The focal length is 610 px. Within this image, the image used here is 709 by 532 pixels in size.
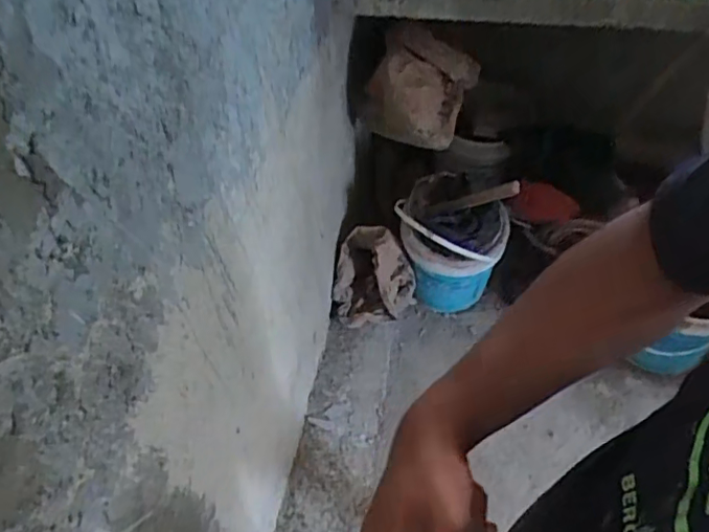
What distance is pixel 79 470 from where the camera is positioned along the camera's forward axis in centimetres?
62.1

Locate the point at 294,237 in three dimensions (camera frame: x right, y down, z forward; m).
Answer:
(-0.130, -0.062, 1.315)

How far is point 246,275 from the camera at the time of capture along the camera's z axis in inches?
41.62

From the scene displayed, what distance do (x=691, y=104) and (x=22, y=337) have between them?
140.5cm

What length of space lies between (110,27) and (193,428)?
1.844 feet

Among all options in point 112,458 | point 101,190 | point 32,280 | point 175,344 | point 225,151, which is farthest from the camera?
point 225,151

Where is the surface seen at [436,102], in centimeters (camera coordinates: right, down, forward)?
(19.5, -38.9, 144.2)

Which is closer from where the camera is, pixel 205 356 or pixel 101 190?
pixel 101 190

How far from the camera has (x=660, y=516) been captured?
1.072 ft

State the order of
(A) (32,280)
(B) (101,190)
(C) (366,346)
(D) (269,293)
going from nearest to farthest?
(A) (32,280), (B) (101,190), (D) (269,293), (C) (366,346)

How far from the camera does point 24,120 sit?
49.3cm

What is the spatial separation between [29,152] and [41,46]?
90mm

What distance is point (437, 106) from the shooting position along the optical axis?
1.449 meters

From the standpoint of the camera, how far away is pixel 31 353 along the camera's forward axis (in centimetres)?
52.7

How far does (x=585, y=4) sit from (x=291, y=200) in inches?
26.61

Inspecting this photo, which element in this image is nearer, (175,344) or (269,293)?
(175,344)

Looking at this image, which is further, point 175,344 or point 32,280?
point 175,344

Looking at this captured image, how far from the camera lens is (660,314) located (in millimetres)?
449

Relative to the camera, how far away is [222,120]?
2.869 ft

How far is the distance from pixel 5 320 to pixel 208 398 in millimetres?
475

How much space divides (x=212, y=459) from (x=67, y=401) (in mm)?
423

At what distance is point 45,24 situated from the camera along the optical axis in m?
0.511

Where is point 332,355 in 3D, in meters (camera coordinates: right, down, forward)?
(-0.063, 0.249, 1.693)
